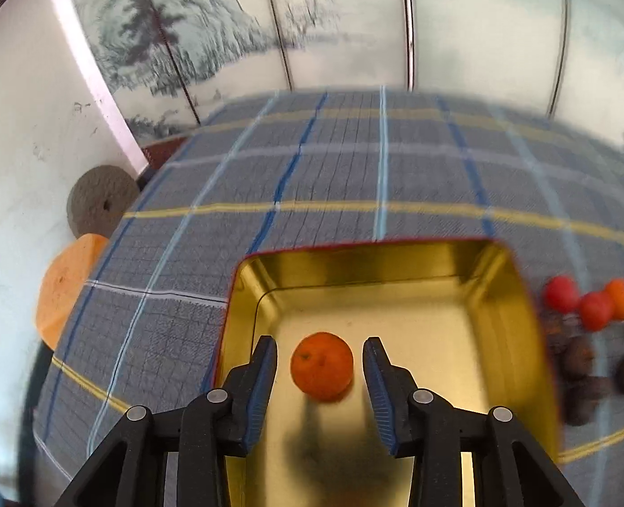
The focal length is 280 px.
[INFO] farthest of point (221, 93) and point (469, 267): point (221, 93)
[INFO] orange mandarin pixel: (322, 366)
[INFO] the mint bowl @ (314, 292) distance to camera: can't see any mint bowl
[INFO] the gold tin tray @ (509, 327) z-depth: 13.7 centimeters
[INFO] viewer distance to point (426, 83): 66.5 centimeters
